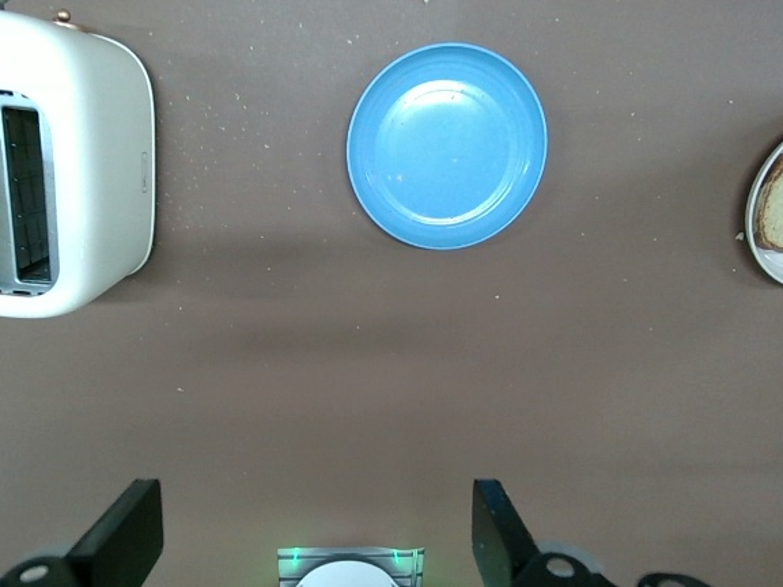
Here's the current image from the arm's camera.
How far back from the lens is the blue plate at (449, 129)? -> About 0.527 m
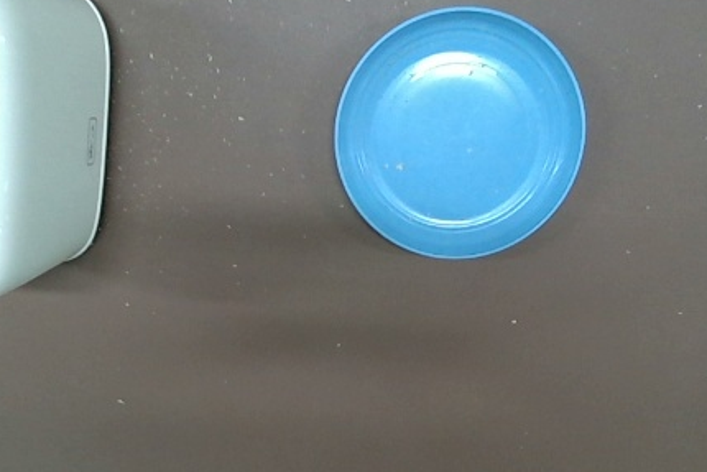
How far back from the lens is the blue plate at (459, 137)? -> About 0.523 m
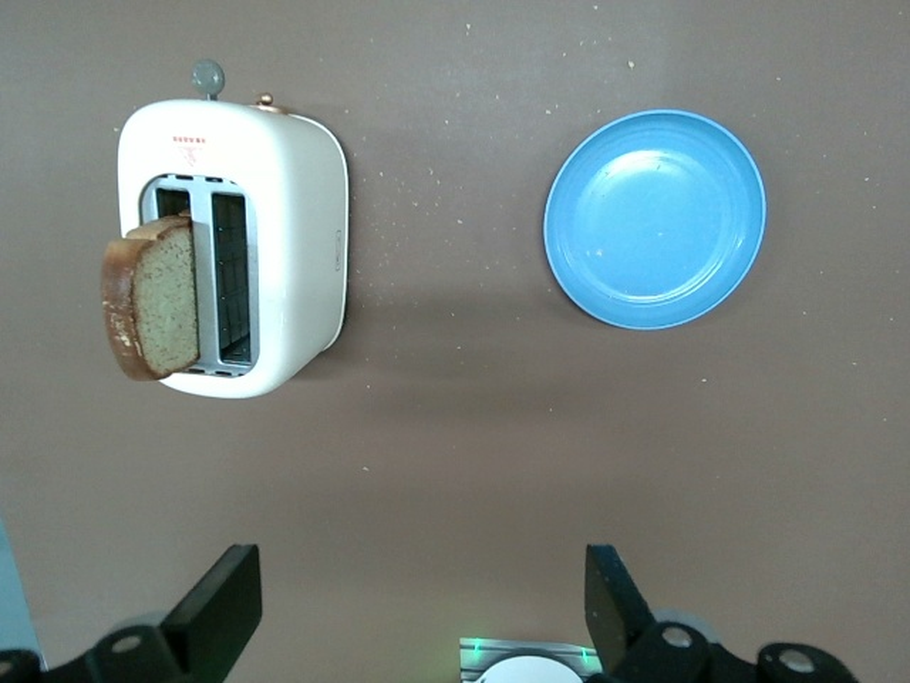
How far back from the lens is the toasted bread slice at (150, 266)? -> About 0.355 m
